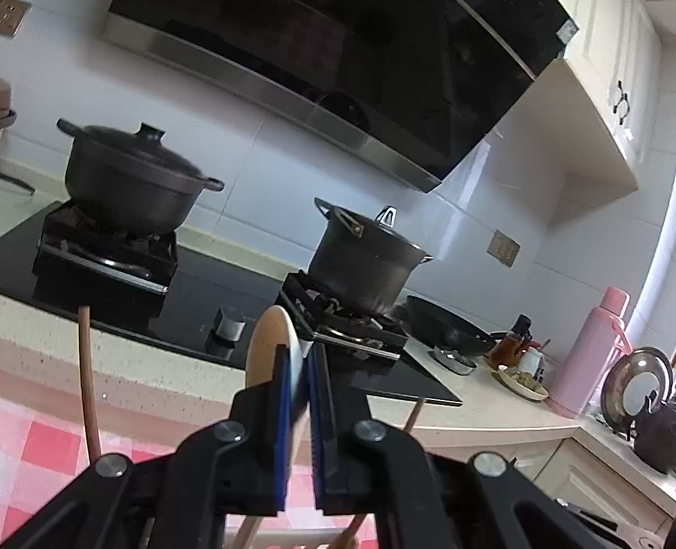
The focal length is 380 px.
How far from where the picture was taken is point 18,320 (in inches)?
10.84

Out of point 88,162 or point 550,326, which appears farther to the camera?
point 550,326

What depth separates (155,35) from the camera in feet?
1.953

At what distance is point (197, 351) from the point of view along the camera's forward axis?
0.420m

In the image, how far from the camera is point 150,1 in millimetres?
534

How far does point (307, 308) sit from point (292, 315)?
0.051 m

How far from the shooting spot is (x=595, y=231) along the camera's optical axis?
48.67 inches

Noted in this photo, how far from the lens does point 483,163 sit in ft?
3.885

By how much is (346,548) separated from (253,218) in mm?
827

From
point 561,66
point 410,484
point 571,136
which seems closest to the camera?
point 410,484

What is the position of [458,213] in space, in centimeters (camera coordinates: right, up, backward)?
(39.4, 19.4, -120.1)

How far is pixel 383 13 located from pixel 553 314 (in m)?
1.212

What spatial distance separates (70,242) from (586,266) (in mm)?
1548

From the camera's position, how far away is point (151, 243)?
0.522 meters

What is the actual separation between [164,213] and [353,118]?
1.624 ft

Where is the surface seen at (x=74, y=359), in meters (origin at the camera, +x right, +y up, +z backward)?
(-0.240, -0.081, -0.286)

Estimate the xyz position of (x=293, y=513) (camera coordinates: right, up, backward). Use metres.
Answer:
(-0.043, -0.267, -0.365)

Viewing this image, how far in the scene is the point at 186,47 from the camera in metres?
0.630

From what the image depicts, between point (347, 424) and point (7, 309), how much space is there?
381mm

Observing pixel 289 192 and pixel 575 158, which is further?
pixel 575 158

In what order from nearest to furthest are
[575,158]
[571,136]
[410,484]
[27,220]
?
[410,484] → [27,220] → [571,136] → [575,158]

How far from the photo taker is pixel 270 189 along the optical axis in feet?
3.014

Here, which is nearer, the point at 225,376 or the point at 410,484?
the point at 410,484
